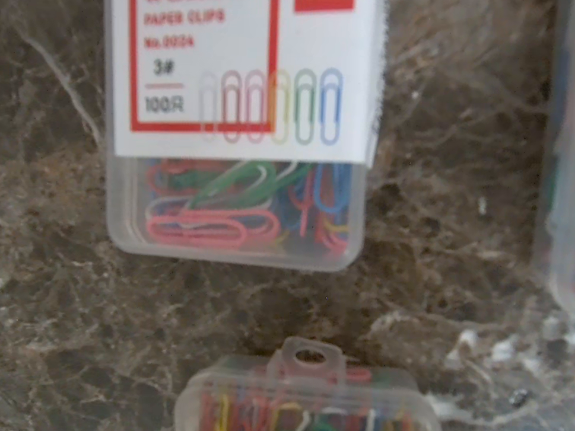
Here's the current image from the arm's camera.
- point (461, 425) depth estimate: 3.5 inches
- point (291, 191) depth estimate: 2.9 inches
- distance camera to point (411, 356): 3.6 inches
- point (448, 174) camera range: 3.5 inches
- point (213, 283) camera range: 4.0 inches
